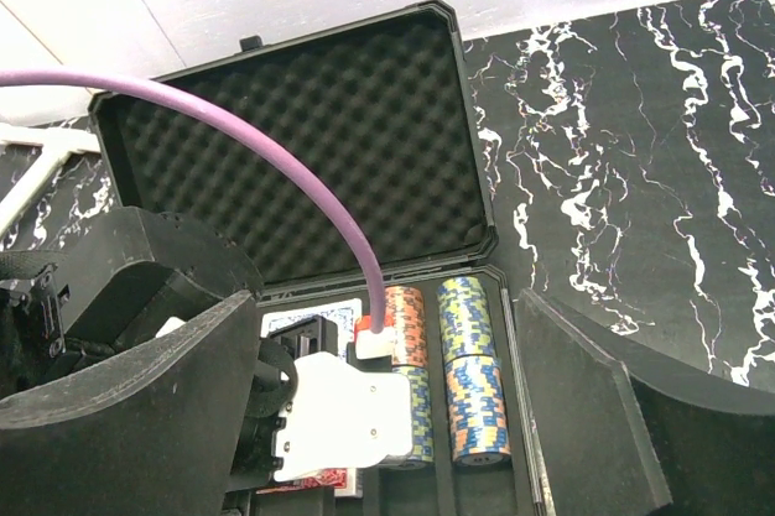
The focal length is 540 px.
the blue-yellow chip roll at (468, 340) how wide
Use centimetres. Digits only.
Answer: 3.7
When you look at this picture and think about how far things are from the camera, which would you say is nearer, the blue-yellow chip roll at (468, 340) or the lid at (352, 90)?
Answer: blue-yellow chip roll
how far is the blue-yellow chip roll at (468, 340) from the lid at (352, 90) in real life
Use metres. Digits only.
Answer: 0.228
